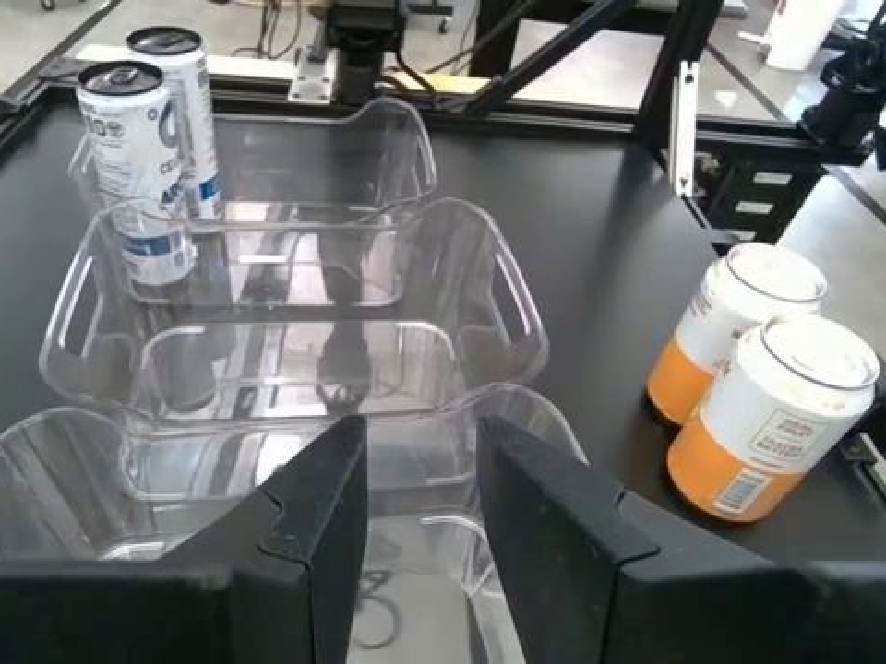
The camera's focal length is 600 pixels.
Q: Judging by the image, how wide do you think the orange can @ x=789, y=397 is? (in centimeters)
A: 6.6cm
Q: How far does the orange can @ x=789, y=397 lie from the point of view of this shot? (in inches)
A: 11.3in
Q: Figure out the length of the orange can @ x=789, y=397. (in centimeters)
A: 12.8cm
